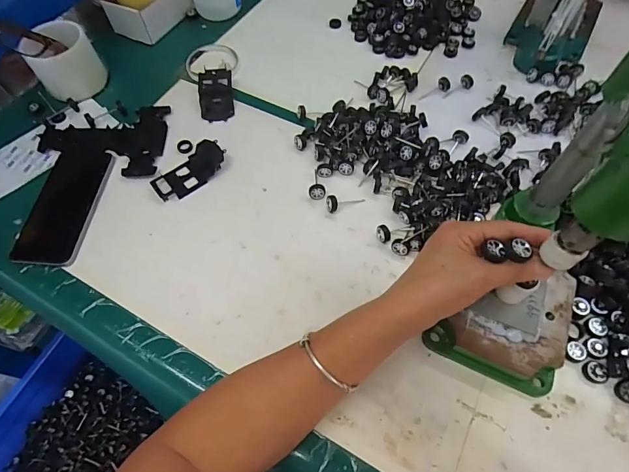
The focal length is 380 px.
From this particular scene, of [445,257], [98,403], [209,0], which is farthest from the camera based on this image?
[98,403]

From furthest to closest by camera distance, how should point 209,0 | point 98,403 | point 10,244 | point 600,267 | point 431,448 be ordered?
point 98,403 → point 209,0 → point 10,244 → point 600,267 → point 431,448

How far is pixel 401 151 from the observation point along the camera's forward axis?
47.1 cm

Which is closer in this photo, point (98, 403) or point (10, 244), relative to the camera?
point (10, 244)

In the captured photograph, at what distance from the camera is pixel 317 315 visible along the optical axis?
15.79 inches

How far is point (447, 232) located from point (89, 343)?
379 mm

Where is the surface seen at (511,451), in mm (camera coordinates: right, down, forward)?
(170, 187, 338)

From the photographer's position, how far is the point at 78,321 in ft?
1.304

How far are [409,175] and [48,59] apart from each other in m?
0.497

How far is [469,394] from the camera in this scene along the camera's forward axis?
0.360 m

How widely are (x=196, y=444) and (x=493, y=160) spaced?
1.457ft

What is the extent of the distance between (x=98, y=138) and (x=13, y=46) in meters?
0.164

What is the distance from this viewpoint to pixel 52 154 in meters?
0.502

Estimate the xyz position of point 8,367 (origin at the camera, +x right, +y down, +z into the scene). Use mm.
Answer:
(-750, 321, 904)

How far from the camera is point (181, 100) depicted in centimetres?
54.9

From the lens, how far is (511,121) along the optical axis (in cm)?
51.7

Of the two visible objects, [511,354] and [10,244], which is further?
[10,244]

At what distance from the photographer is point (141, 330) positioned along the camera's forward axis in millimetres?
385

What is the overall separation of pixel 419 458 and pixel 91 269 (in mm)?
385

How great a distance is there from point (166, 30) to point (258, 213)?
40.4cm

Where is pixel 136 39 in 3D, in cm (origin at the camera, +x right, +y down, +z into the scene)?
(-29.3, -32.2, 61.4)

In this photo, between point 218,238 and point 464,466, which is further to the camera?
point 218,238

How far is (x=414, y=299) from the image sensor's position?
303 mm
